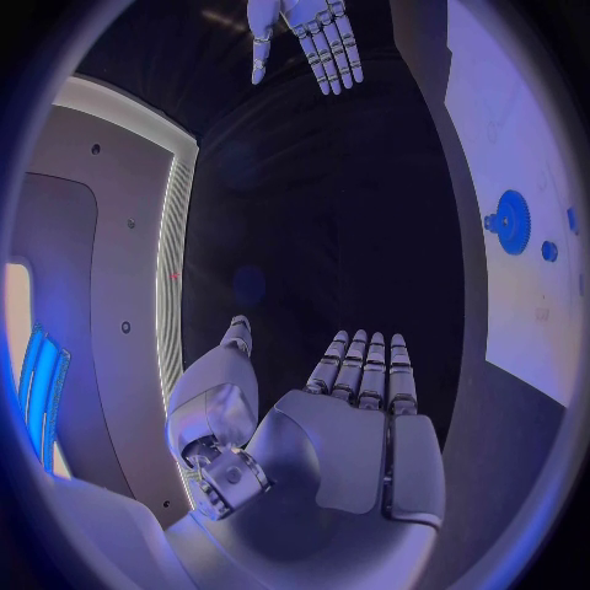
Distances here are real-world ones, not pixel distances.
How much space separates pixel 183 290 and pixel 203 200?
0.52 meters

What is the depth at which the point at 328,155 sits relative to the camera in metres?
0.60

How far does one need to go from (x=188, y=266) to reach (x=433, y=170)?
1399mm

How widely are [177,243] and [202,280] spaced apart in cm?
37.2

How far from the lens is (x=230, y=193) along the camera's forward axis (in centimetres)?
84.4

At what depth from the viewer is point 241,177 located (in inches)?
31.85

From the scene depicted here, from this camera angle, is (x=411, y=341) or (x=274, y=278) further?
(x=274, y=278)

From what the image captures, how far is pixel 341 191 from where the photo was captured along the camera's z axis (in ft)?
1.91

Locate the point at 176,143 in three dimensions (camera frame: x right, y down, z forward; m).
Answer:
(-0.973, -0.986, 0.916)

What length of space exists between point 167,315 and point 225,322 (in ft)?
1.82

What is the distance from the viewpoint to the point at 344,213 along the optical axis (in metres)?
0.58

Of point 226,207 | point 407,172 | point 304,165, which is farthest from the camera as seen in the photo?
point 226,207

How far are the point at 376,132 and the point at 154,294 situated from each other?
147.3 centimetres

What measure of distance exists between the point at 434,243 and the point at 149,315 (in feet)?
5.16

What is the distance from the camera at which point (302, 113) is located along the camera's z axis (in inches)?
25.57

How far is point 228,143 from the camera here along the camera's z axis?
0.88 m

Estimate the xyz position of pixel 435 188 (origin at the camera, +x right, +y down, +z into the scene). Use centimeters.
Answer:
(49.3, -30.8, 42.8)

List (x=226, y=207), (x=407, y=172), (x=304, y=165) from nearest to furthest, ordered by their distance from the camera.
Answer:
1. (x=407, y=172)
2. (x=304, y=165)
3. (x=226, y=207)

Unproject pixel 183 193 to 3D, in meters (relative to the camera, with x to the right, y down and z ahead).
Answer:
(-0.876, -0.634, 1.023)

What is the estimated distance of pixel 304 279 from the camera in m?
0.65

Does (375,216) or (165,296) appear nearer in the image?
(375,216)

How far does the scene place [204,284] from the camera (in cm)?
92.3

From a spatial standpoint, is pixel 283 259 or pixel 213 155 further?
pixel 213 155
